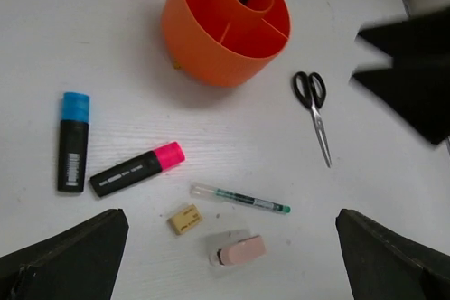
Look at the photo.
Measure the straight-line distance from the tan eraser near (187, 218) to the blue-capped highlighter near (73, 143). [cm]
About 14.0 cm apart.
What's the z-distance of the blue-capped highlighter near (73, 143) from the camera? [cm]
Close to 35.0 cm.
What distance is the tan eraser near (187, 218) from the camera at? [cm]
It's about 39.5 cm away.
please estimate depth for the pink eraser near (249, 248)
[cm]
I'd estimate 40.1 cm.
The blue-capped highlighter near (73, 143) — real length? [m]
Approximately 0.102 m.
